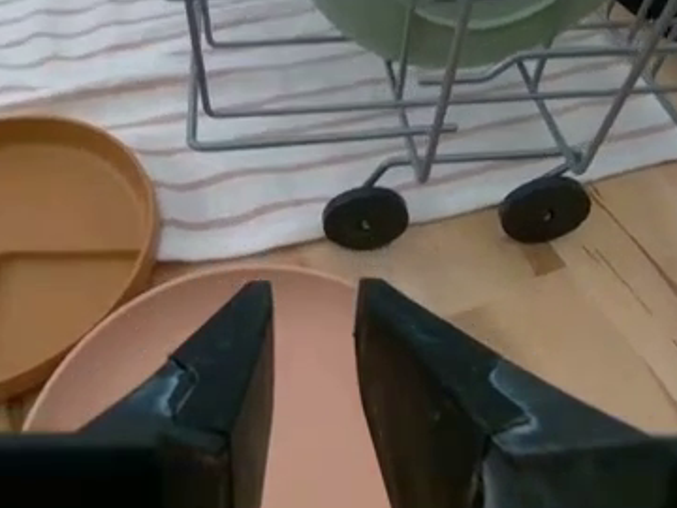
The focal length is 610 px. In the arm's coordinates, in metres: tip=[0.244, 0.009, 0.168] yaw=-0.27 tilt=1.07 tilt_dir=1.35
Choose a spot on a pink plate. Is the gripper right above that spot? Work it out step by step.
Pink plate: at (299, 437)
Where the gripper would land: below the image
Gap right in the image ~ -0.010 m
Gap up in the image ~ 0.047 m
Image right, in the arm's axes = (cos(yaw), sin(yaw)) = (cos(-0.27), sin(-0.27)) = (0.964, -0.267)
Image up, in the arm's axes = (-sin(yaw), cos(yaw)) = (0.267, 0.964)
Move = gap right * image right + gap up * image up = -0.010 * (0.964, -0.267) + 0.047 * (0.267, 0.964) = (0.003, 0.048) m
Target = tip + move = (0.244, 0.009) + (0.003, 0.048) = (0.247, 0.057) m
Length of the move = sqrt(0.003**2 + 0.048**2) = 0.048 m
Lined up (within 0.02 m)? 0.048 >= 0.02, so no
